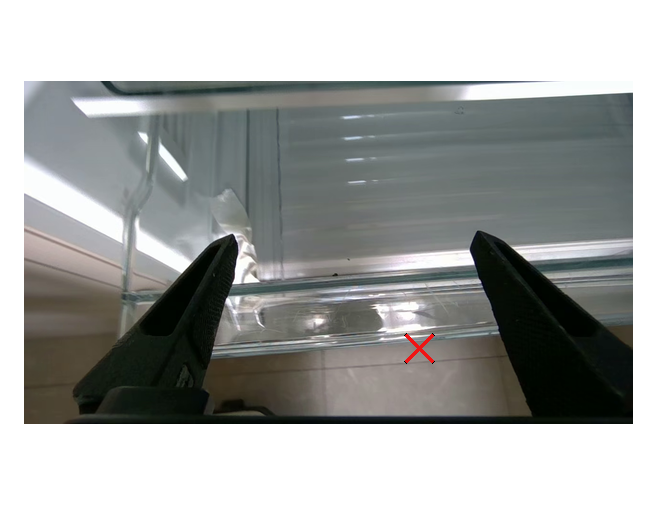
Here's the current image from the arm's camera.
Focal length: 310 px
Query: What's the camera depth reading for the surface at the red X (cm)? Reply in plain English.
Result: Maybe 105.9 cm.
